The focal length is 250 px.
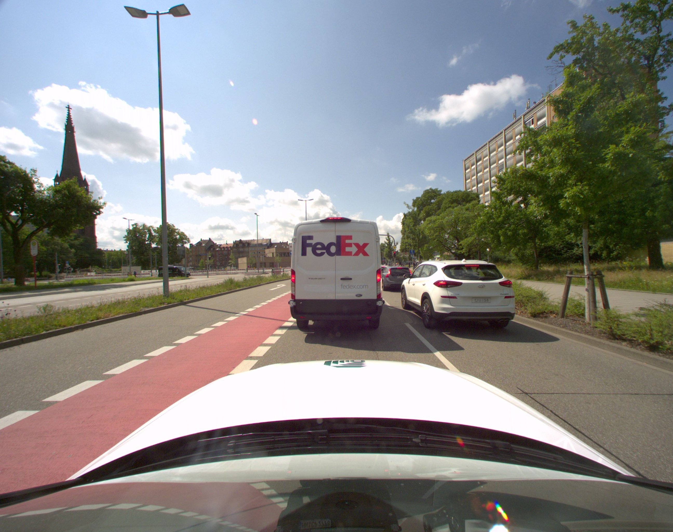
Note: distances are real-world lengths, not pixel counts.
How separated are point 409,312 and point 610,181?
17.9ft

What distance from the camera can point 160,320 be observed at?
281 inches

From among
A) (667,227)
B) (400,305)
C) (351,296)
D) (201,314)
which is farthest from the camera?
(667,227)

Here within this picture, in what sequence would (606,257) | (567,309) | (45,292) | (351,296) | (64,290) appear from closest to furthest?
(351,296)
(567,309)
(45,292)
(64,290)
(606,257)

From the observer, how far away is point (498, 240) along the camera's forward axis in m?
17.4

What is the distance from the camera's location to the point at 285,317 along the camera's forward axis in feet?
24.3

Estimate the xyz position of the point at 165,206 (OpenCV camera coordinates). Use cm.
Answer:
(-762, -248, 1091)

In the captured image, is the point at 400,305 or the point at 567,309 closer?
the point at 567,309

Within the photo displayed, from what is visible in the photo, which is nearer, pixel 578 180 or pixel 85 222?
pixel 578 180

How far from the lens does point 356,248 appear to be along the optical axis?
17.5 feet

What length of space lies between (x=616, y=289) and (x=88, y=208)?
38.4 metres

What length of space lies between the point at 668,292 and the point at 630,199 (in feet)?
21.5

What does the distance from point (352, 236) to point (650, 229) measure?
16.5 metres

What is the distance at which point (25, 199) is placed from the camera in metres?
21.6

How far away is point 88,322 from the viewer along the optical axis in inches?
255

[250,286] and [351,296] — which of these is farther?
[250,286]

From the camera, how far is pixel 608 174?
4886 millimetres

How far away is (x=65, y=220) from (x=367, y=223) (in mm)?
30419

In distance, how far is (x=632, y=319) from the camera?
4.33 m

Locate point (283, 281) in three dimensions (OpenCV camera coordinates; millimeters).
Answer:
(-5433, 1574, 23630)

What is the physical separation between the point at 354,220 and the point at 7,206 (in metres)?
31.0

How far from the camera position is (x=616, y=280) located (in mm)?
11237

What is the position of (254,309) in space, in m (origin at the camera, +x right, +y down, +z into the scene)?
(-3.02, 1.55, 8.75)
